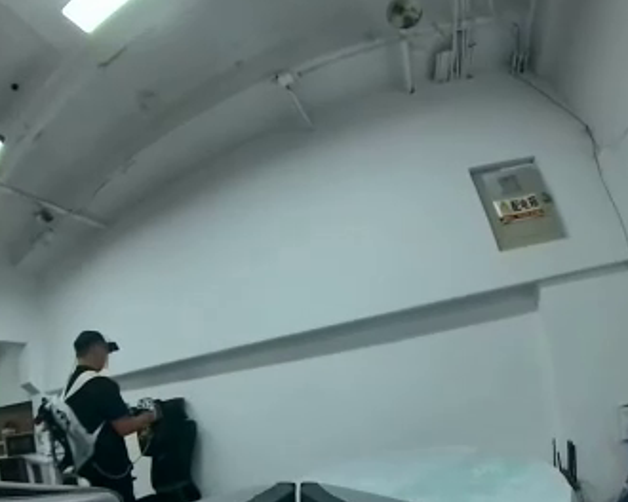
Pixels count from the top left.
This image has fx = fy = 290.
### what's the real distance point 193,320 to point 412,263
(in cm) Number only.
146.5

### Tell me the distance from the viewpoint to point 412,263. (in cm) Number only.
155.1

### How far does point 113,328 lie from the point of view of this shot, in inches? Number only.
83.7

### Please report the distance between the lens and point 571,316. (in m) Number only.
1.244

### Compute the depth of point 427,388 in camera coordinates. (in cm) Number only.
140.8

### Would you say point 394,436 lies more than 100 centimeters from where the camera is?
yep

